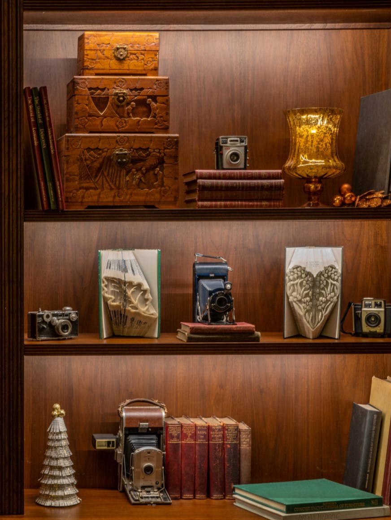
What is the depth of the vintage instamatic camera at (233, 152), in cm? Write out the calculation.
Opposite edges: (231, 135), (231, 169)
Physical size ≈ 10.7 cm
Size in pixels = 169 - 135 = 34 px
Focal length ≈ 700 px
Depth = focal length · physical size / size in pixels = 700 · 10.7 / 34 = 220.3 cm
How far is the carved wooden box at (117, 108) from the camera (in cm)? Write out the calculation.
Opposite edges: (67, 104), (169, 104)
Physical size ≈ 31.7 cm
Size in pixels = 169 - 67 = 102 px
Depth = focal length · physical size / size in pixels = 700 · 31.7 / 102 = 217.5 cm
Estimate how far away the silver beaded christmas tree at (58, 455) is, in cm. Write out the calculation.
Opposite edges: (59, 404), (42, 506)
Physical size ≈ 31.4 cm
Size in pixels = √((59 - 42)² + (506 - 404)²) = 103 px
Depth = focal length · physical size / size in pixels = 700 · 31.4 / 103 = 213.4 cm
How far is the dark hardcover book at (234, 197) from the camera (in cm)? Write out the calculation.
Opposite edges: (185, 197), (283, 195)
Physical size ≈ 29.8 cm
Size in pixels = √((283 - 185)² + (197 - 195)²) = 98 px
Depth = focal length · physical size / size in pixels = 700 · 29.8 / 98 = 212.9 cm
